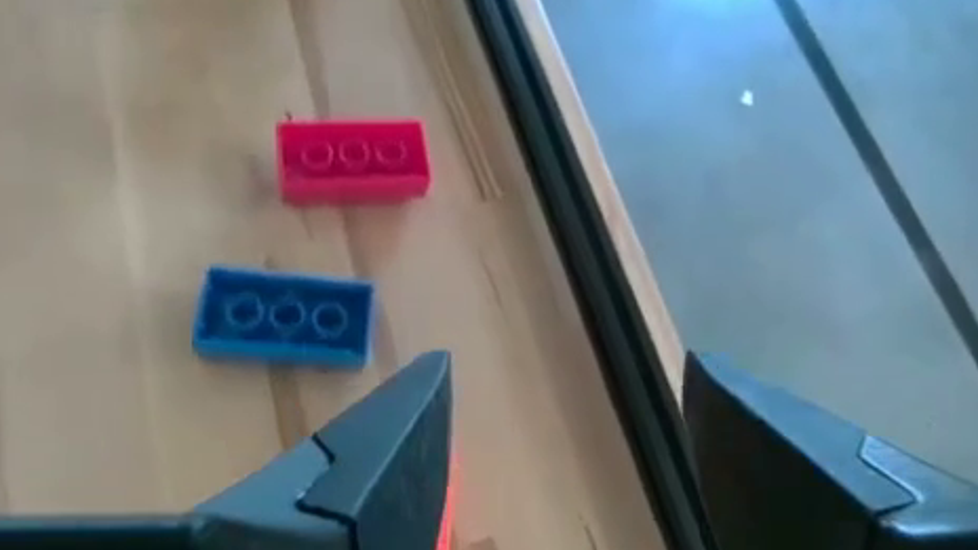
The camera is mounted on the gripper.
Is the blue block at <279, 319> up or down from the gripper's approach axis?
Move down.
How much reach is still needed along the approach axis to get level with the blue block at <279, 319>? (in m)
0.146 meters more.
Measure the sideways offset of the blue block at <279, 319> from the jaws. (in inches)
4.0 inches left.
